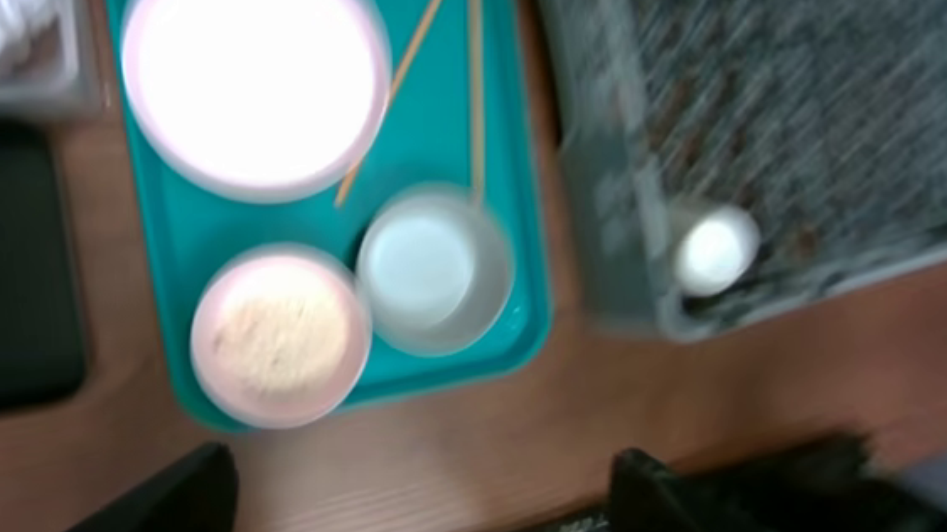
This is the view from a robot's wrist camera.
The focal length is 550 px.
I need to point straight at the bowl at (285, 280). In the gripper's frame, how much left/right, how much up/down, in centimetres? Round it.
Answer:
Left 10 cm and down 11 cm.
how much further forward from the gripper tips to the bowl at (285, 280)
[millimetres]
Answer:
Around 291 mm.
